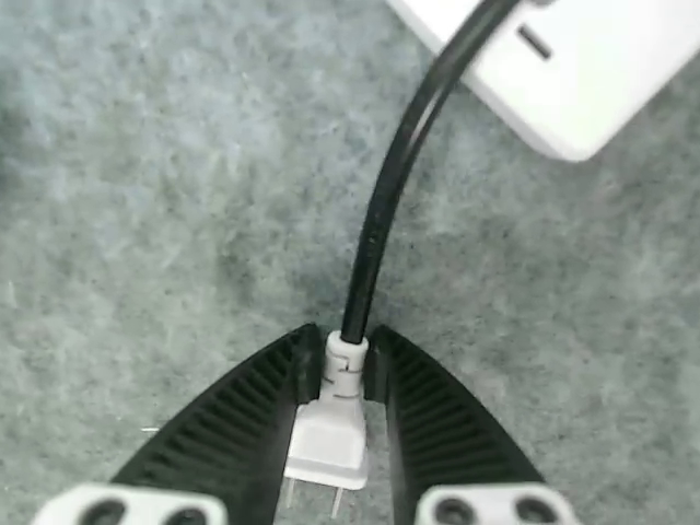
Tell me the distance from the camera to the point at (252, 160). (in m) Answer in a sentence. From where the picture was taken, the point at (252, 160) is about 0.104 meters away.
distance camera the point at (386, 92)
(in m) Answer in a sentence. The camera sees the point at (386, 92) at a depth of 0.100 meters.
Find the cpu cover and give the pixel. This photo doesn't show any cpu cover.
What's the distance from my viewpoint to the white outlet block located at (580, 78), in m? Answer in a sentence. In this image, the depth of the white outlet block located at (580, 78) is roughly 0.079 meters.
Say the depth of the white two-prong plug. (in m) Answer in a sentence. Along the camera's viewing axis, the white two-prong plug is 0.123 meters out.
